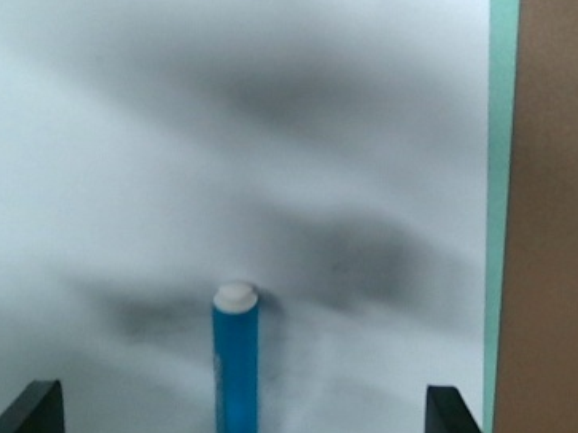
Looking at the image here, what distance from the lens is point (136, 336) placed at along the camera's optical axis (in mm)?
230

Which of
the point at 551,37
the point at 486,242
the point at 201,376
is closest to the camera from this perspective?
the point at 551,37

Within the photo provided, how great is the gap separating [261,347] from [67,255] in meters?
0.077

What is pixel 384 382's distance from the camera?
0.234 metres

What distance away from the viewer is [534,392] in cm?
23.6

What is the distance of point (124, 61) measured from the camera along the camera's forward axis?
7.69 inches

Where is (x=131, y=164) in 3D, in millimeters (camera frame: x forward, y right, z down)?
(207, -53, -18)

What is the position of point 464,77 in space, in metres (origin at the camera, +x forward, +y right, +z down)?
(0.194, 0.056, -0.045)

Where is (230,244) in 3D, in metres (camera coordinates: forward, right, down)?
(0.216, -0.021, 0.009)

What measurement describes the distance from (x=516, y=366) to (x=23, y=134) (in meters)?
0.195

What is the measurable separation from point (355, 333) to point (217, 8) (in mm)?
123

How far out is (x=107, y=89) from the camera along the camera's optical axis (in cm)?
19.9

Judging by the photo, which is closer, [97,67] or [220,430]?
[97,67]

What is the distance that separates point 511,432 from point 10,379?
194 mm

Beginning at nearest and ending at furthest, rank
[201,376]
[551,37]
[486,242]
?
[551,37] → [486,242] → [201,376]

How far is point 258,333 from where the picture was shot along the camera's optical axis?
0.228m

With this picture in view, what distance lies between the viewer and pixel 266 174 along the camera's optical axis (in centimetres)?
20.7

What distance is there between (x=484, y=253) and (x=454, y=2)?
86 millimetres

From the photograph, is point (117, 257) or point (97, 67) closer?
point (97, 67)

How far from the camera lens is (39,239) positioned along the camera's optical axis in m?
0.218

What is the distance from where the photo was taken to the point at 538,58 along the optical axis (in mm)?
193

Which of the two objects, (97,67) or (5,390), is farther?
(5,390)

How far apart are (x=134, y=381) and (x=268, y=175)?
0.317 ft
